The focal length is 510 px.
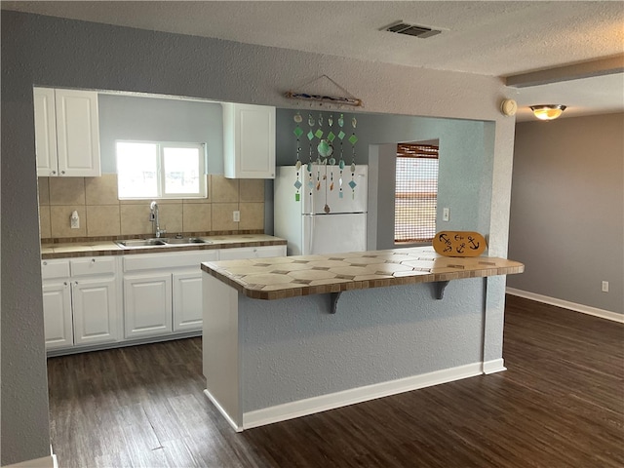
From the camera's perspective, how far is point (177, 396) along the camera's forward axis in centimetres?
342

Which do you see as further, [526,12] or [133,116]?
[133,116]

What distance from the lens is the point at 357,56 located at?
303 centimetres

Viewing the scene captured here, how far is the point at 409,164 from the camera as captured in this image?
6883 mm

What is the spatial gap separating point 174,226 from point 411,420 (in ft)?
9.84

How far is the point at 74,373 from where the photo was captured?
3803 millimetres

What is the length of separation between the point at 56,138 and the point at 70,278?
113 cm

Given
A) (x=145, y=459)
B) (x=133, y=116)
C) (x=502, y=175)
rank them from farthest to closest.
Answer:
(x=133, y=116) > (x=502, y=175) > (x=145, y=459)

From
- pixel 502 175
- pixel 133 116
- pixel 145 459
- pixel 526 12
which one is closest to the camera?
pixel 526 12

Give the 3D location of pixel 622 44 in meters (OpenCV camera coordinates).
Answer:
(1.68, -1.03, 2.78)

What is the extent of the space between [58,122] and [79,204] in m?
0.77

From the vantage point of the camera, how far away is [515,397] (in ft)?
11.4

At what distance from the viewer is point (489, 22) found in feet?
7.79

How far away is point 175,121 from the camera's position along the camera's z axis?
4953 mm

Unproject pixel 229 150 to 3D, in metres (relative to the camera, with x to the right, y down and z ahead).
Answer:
(-0.81, -0.82, 5.08)

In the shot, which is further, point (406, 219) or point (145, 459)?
point (406, 219)

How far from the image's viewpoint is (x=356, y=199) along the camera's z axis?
16.9ft

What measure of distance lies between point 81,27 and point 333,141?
3.85 metres

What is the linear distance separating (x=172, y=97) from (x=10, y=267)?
114 centimetres

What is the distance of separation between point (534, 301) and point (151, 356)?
442 cm

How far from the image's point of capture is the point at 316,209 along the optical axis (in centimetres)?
492

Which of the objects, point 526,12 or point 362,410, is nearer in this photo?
point 526,12

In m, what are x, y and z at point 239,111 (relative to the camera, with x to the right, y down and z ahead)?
(-0.70, -1.17, 4.93)
